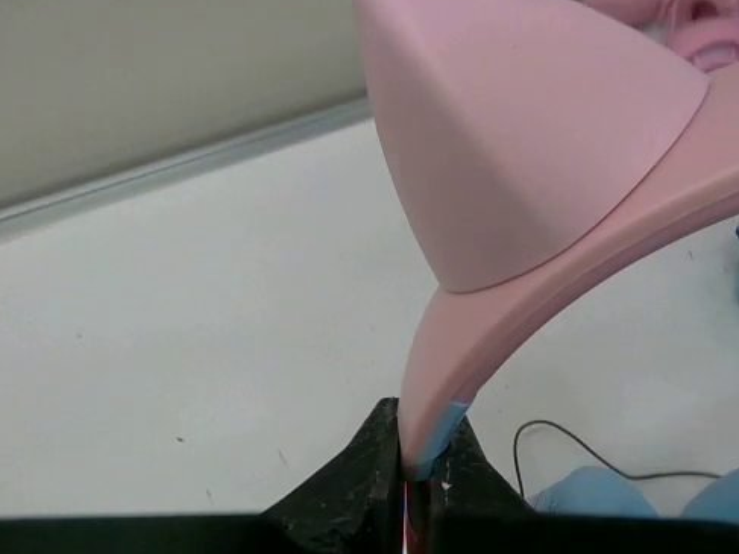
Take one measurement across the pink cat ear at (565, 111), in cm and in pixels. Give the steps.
Actual size ~ 5.1 cm
Edge pixels: (383, 142), (706, 88)
Size in pixels = sqrt((706 - 383)**2 + (142 - 88)**2) = 327 px
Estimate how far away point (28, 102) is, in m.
0.52
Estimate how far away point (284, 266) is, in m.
0.57
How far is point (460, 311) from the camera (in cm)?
10.3
